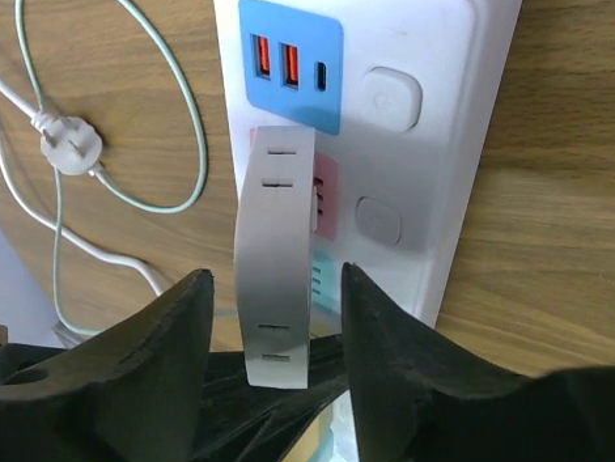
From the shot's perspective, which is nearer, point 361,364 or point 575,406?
point 575,406

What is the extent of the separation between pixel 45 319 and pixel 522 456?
778 millimetres

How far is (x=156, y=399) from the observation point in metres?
0.082

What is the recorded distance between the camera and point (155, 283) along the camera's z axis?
369 mm

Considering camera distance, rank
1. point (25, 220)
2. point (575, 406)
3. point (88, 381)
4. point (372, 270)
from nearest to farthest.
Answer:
point (575, 406) < point (88, 381) < point (372, 270) < point (25, 220)

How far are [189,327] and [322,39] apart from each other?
2.98 inches

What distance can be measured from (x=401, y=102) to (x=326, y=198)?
0.047 metres

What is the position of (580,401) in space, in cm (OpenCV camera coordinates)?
(1.7, 1.1, 3.3)

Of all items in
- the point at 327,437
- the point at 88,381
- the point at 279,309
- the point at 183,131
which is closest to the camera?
the point at 88,381

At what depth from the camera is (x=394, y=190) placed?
5.62 inches

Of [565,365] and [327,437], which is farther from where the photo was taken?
[327,437]

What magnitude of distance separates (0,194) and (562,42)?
52.4 cm

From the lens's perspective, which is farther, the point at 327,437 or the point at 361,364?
the point at 327,437

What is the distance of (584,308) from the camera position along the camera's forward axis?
16.6 centimetres

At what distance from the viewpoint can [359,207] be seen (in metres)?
0.155

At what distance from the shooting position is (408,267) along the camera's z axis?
0.158 metres

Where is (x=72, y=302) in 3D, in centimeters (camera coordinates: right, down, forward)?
(-26.4, 8.1, 57.5)

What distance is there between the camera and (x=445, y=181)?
130 mm

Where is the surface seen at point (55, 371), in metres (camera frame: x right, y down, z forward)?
(-0.037, 0.021, 0.076)

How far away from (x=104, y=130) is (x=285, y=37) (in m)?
0.190

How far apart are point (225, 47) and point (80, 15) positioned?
13.0 cm

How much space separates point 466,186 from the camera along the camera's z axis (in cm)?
15.0

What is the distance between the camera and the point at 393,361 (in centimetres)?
8.1
